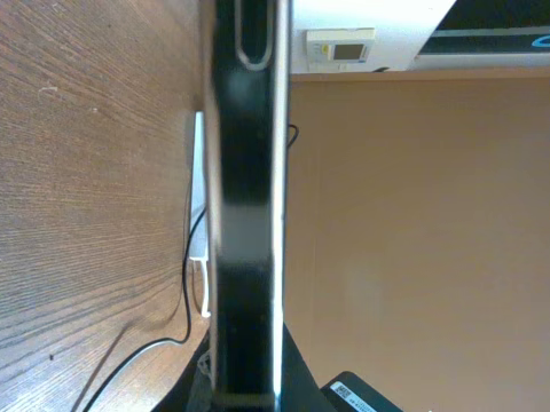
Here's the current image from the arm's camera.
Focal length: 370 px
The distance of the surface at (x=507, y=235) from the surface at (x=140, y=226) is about 79.9 cm.
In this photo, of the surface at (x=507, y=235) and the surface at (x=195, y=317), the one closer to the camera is the surface at (x=195, y=317).
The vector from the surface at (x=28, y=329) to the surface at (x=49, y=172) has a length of 9.6 cm.
